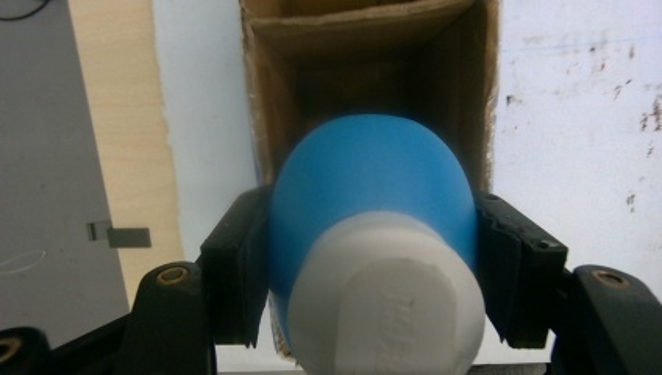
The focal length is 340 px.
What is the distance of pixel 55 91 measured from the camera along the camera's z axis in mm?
975

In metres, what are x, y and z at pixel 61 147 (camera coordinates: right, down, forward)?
(-0.804, -0.120, 1.002)

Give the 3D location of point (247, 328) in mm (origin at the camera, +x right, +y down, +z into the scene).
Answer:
(-18, 31, 75)

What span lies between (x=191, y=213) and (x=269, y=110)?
213 millimetres

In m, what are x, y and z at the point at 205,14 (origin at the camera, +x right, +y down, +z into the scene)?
(-0.109, -0.150, 0.292)

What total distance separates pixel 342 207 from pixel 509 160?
274 mm

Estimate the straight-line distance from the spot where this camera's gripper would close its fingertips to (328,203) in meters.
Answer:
0.04

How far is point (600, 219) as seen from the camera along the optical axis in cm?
30.6

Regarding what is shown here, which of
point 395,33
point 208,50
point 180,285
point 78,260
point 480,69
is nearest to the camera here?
point 180,285

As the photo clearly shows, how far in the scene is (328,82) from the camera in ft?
0.96

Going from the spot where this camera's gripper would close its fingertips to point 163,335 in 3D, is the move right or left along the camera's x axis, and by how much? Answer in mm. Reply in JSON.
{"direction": "left", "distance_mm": 36}

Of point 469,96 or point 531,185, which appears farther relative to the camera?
point 531,185

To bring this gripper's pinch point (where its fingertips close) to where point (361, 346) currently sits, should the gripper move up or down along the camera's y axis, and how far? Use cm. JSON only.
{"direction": "down", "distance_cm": 1.9}

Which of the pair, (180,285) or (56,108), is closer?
(180,285)

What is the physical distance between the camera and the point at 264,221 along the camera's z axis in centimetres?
8.8

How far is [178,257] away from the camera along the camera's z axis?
0.35 metres

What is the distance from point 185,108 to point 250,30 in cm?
20.4

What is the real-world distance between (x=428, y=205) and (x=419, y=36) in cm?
14.2

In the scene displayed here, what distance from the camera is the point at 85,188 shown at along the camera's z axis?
102.0 centimetres

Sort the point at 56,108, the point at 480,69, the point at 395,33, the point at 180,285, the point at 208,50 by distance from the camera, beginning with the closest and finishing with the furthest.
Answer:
the point at 180,285 < the point at 480,69 < the point at 395,33 < the point at 208,50 < the point at 56,108

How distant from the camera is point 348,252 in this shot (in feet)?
0.20

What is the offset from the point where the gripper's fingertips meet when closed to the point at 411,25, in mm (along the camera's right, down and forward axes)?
(27, -81, 41)

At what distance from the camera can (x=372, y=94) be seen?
0.29m

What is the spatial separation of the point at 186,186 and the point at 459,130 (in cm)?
25.8

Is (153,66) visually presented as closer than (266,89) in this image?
No

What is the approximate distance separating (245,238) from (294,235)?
0.01 m

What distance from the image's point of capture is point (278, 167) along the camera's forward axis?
0.16 meters
